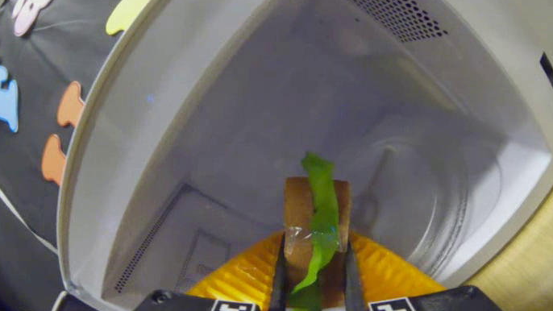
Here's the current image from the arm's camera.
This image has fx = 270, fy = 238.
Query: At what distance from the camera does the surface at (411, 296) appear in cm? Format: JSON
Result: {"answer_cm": 6.5}
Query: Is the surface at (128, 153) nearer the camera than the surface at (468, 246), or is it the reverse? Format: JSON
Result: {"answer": "surface at (128, 153)"}
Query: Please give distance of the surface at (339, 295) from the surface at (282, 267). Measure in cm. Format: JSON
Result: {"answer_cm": 3.3}
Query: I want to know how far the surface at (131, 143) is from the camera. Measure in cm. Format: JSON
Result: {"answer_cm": 7.1}
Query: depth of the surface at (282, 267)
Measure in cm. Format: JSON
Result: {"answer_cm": 10.7}
